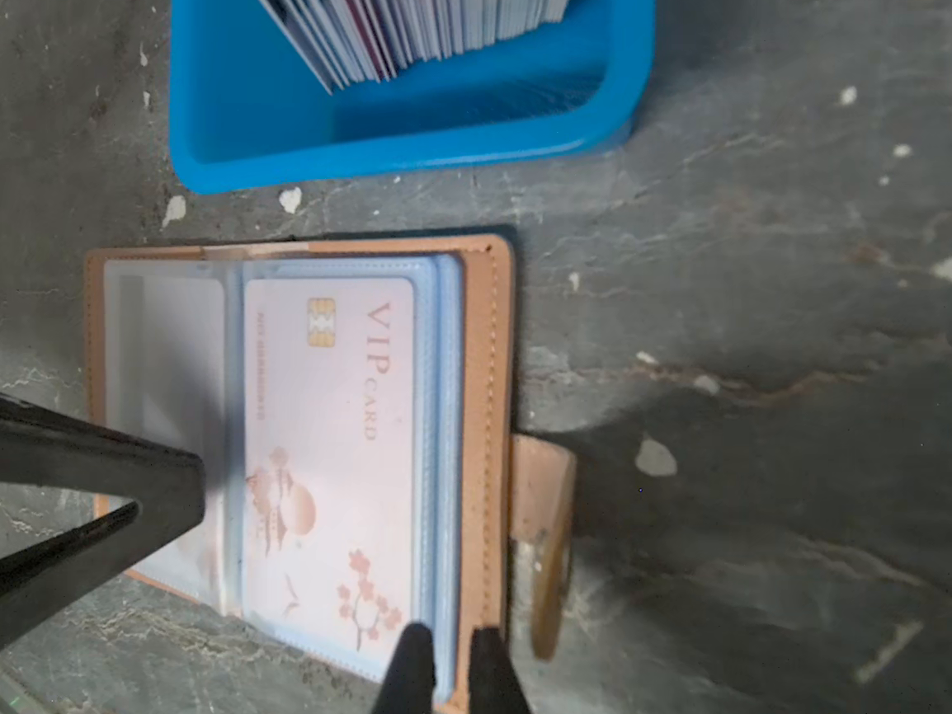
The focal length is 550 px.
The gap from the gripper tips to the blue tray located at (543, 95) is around 101 mm.
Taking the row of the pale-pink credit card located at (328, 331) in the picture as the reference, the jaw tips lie below it.
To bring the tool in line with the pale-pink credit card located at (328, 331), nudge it left.
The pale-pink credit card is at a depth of 139 mm.
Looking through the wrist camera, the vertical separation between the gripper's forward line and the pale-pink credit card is 27 mm up.
